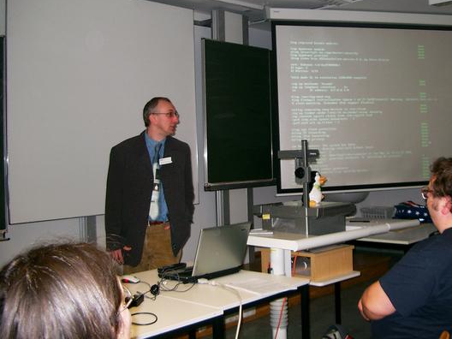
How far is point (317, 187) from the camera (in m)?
3.613
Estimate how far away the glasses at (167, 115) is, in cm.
357.0
